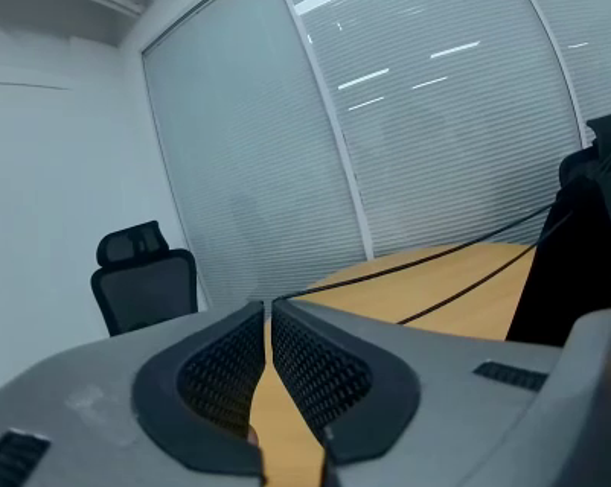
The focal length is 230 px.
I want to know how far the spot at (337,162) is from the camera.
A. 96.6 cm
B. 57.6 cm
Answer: A.
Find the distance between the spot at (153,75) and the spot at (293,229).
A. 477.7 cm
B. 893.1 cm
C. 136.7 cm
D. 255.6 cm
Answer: C.
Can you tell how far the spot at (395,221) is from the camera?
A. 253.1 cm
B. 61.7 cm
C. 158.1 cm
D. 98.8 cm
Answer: D.
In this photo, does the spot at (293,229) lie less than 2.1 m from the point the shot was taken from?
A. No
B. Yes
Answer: B.
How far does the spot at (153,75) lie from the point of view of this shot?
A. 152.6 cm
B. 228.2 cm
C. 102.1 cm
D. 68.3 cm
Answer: C.
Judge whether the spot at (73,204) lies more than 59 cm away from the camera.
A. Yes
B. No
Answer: A.
